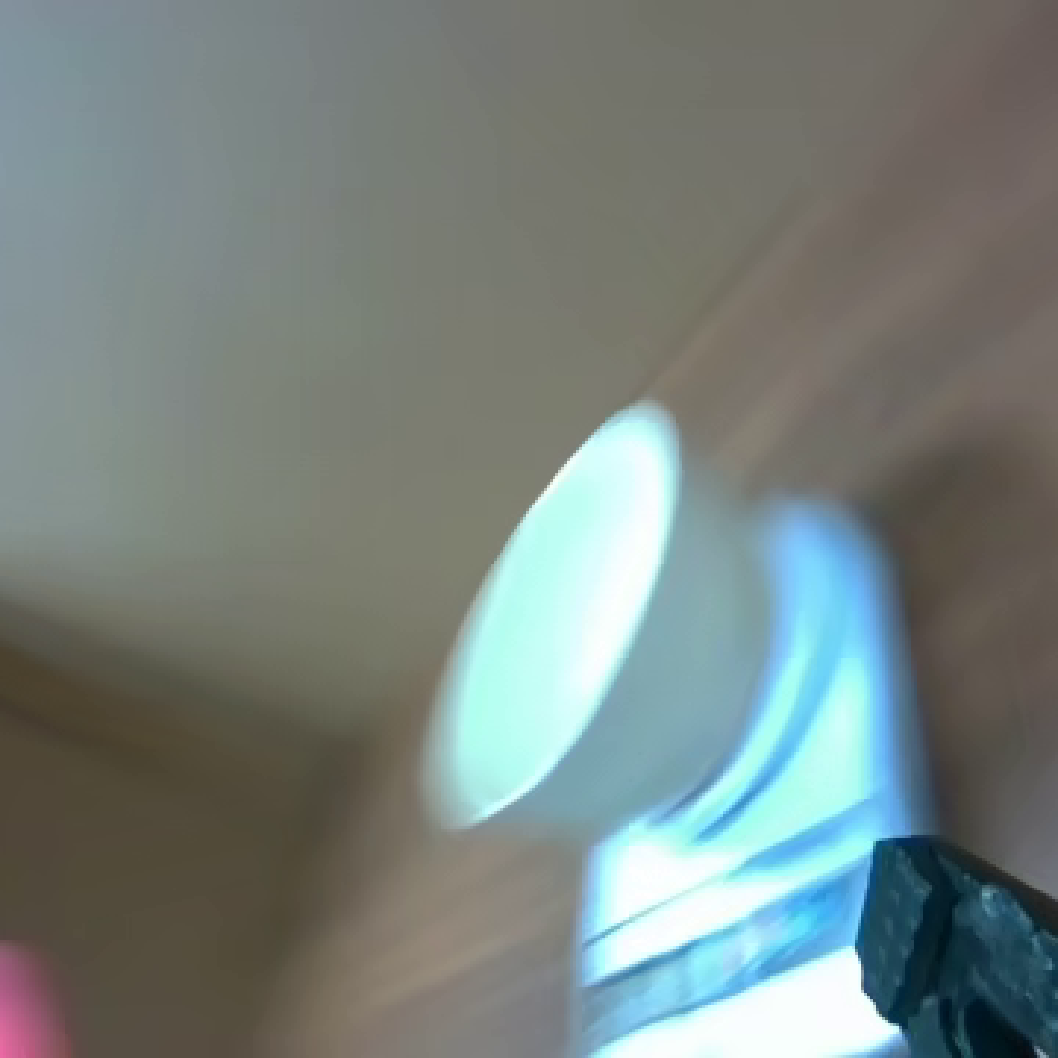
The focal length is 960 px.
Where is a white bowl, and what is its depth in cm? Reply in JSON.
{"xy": [595, 703], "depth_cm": 29.3}
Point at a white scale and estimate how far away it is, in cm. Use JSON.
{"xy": [724, 883], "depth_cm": 32.9}
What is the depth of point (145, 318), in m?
0.74
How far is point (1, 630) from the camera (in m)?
1.08
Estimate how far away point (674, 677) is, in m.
0.30
